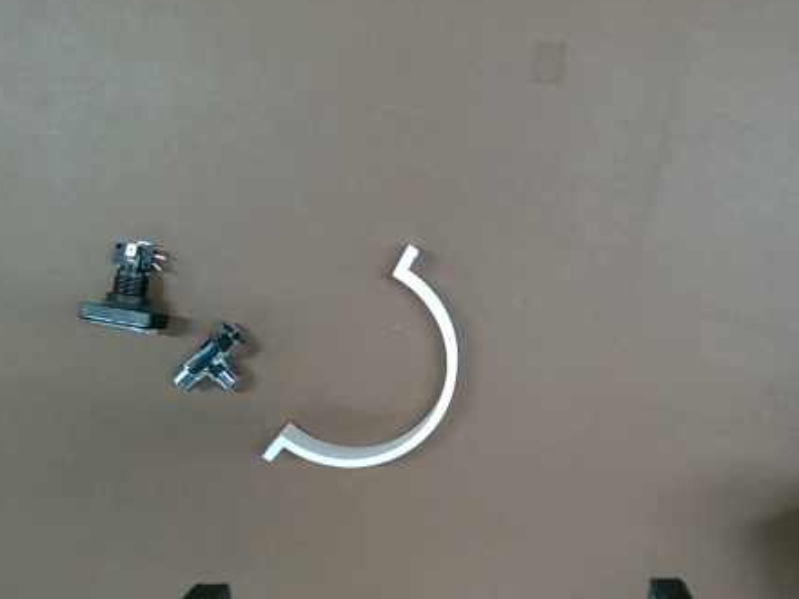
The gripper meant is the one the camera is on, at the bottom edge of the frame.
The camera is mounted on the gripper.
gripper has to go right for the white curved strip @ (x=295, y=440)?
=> no
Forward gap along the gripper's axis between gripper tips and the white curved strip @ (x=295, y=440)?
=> around 369mm
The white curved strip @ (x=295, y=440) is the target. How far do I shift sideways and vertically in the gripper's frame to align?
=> left: 138mm, down: 54mm
